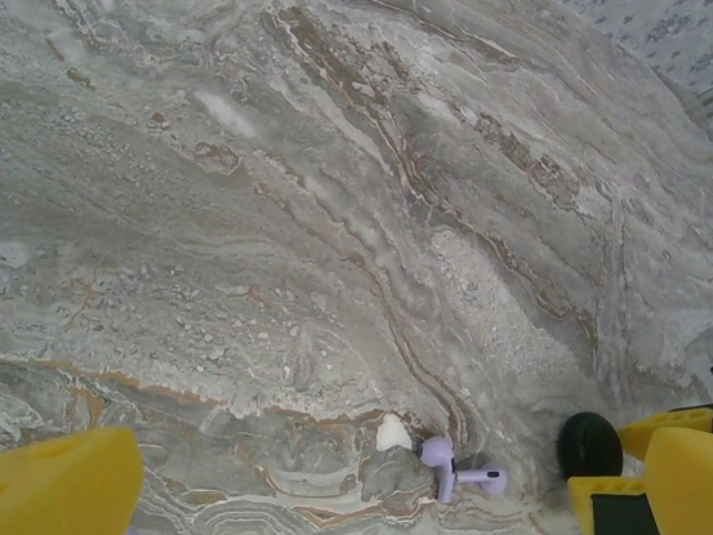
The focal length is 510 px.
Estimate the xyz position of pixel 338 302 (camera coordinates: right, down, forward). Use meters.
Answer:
(-0.009, 0.018, 0.258)

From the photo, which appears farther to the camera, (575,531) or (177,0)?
(575,531)

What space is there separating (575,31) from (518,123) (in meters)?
0.199

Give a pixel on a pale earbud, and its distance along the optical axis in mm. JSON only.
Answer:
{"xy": [437, 451], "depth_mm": 253}

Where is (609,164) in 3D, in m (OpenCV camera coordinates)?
(0.240, -0.098, 0.466)

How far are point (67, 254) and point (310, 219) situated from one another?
4.34 inches

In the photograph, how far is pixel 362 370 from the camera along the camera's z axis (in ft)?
0.834

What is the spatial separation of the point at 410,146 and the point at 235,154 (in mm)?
120

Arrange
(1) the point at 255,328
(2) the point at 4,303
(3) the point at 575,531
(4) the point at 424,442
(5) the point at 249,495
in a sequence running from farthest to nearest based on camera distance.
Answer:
(3) the point at 575,531 > (4) the point at 424,442 > (1) the point at 255,328 > (5) the point at 249,495 > (2) the point at 4,303

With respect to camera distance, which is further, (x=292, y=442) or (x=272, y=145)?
(x=272, y=145)

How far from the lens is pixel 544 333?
340mm

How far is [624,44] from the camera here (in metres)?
0.608

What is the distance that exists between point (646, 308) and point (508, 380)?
20.0 centimetres

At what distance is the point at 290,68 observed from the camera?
0.943ft

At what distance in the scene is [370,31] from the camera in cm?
33.4

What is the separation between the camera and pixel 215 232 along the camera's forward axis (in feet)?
0.767

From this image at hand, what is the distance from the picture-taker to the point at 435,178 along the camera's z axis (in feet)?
1.067

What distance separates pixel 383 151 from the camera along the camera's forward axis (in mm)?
307
